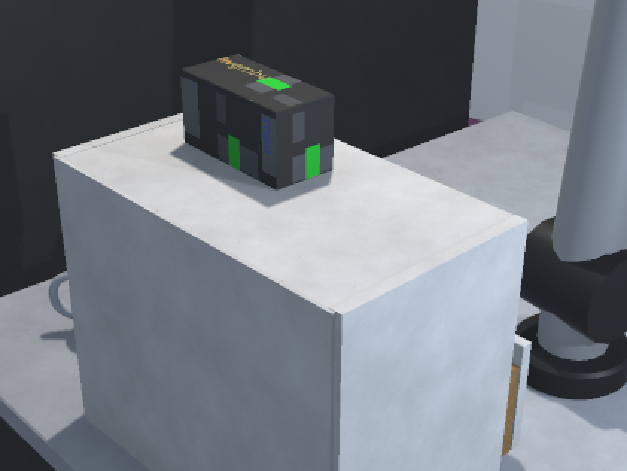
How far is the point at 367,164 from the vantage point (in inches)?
38.66

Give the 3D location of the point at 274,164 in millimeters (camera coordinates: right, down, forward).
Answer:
(-32, -59, 923)

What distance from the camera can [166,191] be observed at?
3.053 ft

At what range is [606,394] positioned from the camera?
115.4cm

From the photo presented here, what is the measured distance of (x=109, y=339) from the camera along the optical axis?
1.03 metres

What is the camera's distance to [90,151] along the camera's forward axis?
100.2cm

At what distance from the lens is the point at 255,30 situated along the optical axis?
1.59m

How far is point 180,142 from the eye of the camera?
102.2cm

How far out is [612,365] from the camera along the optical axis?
115.0 cm

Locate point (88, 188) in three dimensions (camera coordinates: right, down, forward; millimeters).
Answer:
(-194, -41, 962)

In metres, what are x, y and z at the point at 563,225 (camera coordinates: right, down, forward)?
(0.256, -0.010, 1.111)

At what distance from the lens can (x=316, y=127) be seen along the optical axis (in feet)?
3.07
